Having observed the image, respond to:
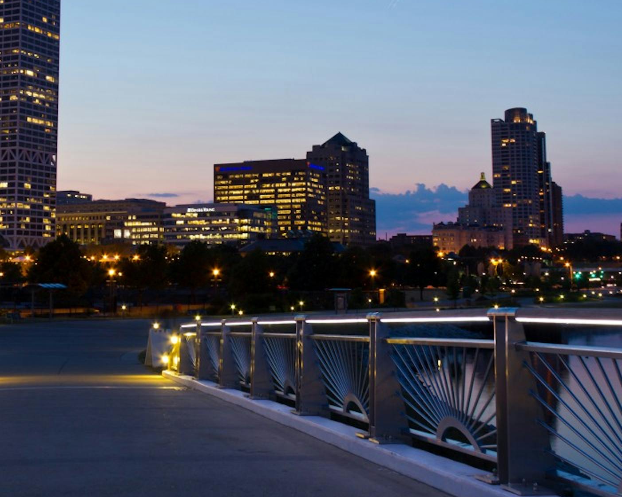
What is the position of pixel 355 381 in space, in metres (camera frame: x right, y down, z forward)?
(0.39, 1.18, 7.54)

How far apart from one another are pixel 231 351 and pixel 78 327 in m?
37.1

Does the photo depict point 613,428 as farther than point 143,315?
No

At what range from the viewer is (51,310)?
58.1 m

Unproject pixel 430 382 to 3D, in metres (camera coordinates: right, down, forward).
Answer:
(0.86, 0.97, 6.13)

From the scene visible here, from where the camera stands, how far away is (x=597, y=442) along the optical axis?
444 centimetres

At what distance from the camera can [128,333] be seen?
141ft

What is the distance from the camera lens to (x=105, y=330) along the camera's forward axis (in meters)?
44.6

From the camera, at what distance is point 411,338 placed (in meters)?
6.15

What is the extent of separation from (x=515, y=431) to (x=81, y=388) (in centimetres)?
971

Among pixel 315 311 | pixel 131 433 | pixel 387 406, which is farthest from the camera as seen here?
pixel 315 311

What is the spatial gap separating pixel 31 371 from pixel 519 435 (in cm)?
1918

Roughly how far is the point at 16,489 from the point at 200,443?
7.11 feet

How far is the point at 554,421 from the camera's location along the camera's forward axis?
5.04 meters

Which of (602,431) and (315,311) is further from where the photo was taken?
(315,311)

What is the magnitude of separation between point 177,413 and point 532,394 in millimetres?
5684

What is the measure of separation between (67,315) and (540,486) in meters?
61.3

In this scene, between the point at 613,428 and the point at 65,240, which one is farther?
the point at 65,240

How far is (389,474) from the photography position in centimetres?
593

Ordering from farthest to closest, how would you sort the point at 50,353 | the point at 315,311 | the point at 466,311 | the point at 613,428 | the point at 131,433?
the point at 315,311 → the point at 50,353 → the point at 131,433 → the point at 466,311 → the point at 613,428

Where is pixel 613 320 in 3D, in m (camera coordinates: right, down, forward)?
(1.38, 0.33, 3.86)

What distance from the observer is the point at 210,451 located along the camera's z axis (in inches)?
270

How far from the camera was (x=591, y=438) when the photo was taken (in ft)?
15.2
